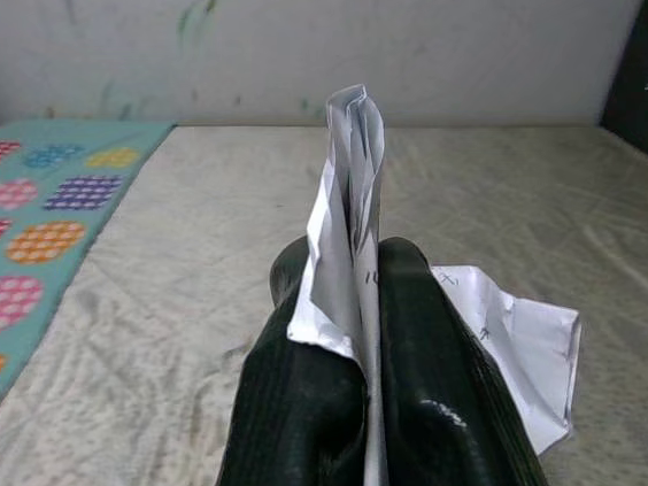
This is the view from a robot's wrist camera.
Input: From where this photo was taken, how far away is the point at (53,264)? (Unit: cm) Leave out the unit.
Output: 77.2
Input: Give the depth of the paper at (511,340) relative to the camera. (Unit: cm) Leave out the unit.
Output: 11.5
Input: For this image, determine the depth of the point at (541,274). (Unit: cm) Leave out the unit.
Output: 78.0
Input: Is the point at (1,346) more distant from the camera than 30 cm? Answer yes or no.
Output: yes
